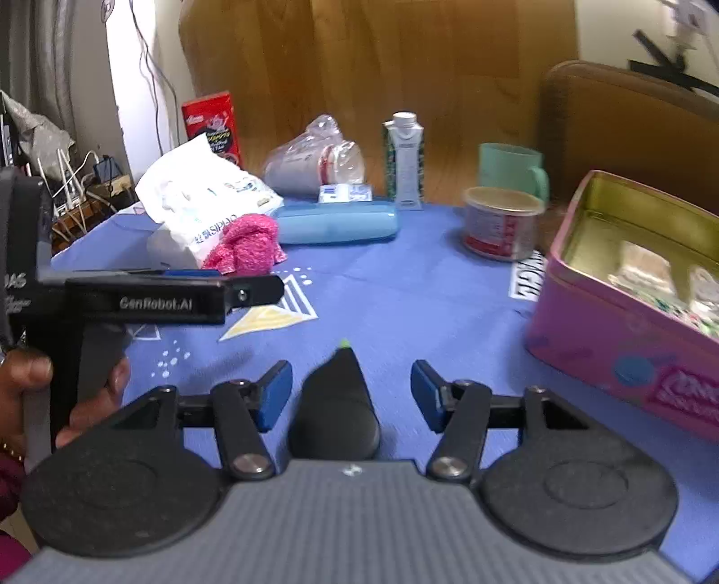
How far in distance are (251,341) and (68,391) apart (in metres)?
0.138

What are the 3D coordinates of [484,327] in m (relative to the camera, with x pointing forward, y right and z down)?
(0.226, 0.097, 0.027)

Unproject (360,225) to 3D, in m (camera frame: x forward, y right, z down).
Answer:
(0.340, 0.012, -0.065)

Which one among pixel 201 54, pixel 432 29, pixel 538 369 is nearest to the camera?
pixel 538 369

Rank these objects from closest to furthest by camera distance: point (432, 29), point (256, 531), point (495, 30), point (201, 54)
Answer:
point (256, 531), point (495, 30), point (432, 29), point (201, 54)

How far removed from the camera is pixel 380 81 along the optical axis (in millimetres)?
453

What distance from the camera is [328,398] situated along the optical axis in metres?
0.170

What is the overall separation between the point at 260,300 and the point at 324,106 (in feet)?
1.534

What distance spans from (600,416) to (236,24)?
2.536 feet

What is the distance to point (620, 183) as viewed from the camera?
309mm

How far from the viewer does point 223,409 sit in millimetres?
77

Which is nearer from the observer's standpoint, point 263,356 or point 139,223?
point 263,356

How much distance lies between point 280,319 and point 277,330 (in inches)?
0.52

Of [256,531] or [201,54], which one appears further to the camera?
[201,54]

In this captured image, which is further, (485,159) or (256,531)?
(485,159)

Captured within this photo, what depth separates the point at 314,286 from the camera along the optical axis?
0.291 metres

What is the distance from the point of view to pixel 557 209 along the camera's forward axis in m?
0.381

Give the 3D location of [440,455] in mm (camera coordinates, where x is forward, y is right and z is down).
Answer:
(60, 19, 34)

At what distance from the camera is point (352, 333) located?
237 mm

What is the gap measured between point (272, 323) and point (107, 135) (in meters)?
0.826

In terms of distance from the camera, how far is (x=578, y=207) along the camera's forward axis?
0.783 ft

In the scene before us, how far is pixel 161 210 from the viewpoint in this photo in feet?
0.951

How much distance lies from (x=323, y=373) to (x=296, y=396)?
24 millimetres
